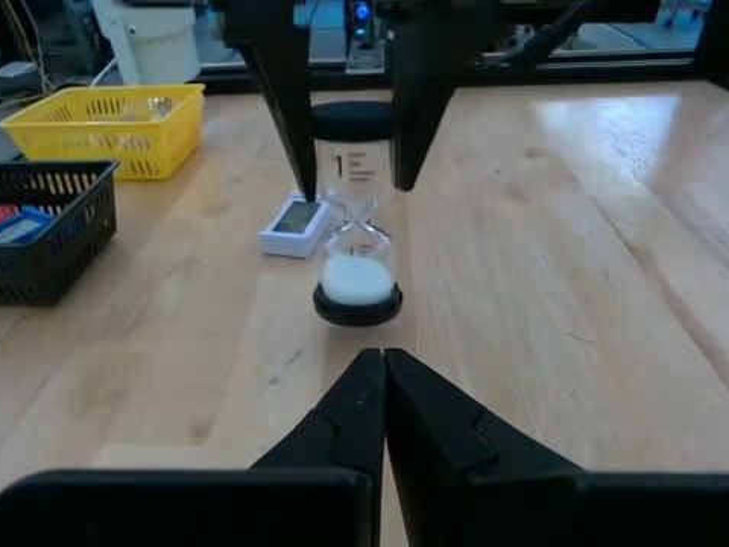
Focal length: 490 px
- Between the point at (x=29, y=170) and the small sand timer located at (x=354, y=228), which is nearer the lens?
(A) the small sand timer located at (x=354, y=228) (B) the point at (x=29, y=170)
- (A)
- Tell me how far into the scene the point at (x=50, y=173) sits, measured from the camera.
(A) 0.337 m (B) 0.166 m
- (A)
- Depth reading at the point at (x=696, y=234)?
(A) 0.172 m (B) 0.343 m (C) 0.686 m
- (B)
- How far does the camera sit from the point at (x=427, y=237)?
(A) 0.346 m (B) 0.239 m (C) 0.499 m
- (A)
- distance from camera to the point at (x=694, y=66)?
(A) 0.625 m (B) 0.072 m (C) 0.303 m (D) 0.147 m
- (A)
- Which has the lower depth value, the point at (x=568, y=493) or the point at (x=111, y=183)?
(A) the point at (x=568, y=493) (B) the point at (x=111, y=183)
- (A)
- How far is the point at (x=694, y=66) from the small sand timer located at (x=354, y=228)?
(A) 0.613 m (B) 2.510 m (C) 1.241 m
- (A)
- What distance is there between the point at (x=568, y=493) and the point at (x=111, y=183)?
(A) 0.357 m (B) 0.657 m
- (A)
